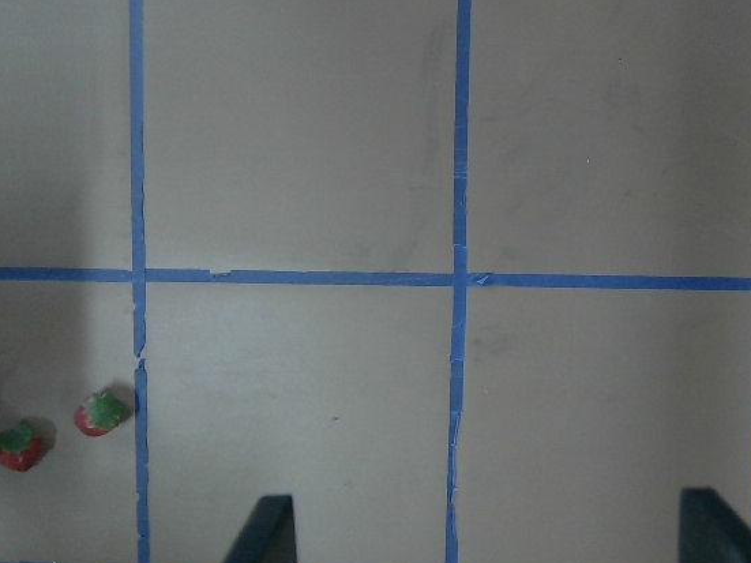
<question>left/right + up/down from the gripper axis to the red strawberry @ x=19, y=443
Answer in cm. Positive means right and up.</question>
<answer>[-32.5, -9.7]</answer>
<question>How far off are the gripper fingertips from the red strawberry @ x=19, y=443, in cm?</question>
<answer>45.0</answer>
